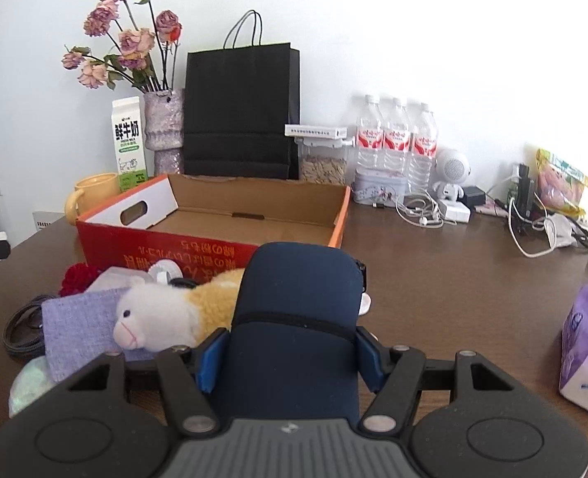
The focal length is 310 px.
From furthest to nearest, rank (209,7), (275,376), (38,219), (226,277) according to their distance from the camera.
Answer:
1. (38,219)
2. (209,7)
3. (226,277)
4. (275,376)

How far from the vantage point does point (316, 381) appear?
0.346 ft

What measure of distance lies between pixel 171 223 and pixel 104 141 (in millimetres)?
601

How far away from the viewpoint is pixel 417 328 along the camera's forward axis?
0.28m

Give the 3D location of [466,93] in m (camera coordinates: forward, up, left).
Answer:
(0.586, 0.351, -0.406)

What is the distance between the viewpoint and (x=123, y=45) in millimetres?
483

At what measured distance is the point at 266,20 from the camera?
0.61 meters

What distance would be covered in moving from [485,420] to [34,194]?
1542 millimetres

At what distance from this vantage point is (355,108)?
66.6 cm

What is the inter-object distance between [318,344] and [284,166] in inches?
21.95

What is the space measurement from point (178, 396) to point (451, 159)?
2.276 feet

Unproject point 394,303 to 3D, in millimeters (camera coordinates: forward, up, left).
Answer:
(318, -69, -110)

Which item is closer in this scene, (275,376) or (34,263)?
(275,376)

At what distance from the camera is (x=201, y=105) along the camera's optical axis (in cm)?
62.5

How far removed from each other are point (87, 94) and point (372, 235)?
0.98 meters

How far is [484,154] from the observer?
2.075 ft

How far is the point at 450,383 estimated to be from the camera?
8.1 cm

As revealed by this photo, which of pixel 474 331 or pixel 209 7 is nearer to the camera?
pixel 474 331

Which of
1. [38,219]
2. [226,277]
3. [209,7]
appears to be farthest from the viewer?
[38,219]

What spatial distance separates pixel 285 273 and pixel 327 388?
0.06 meters

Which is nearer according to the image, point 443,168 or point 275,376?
point 275,376

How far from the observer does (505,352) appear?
9.50 inches

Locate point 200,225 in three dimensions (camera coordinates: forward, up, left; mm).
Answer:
(484, 22, 152)
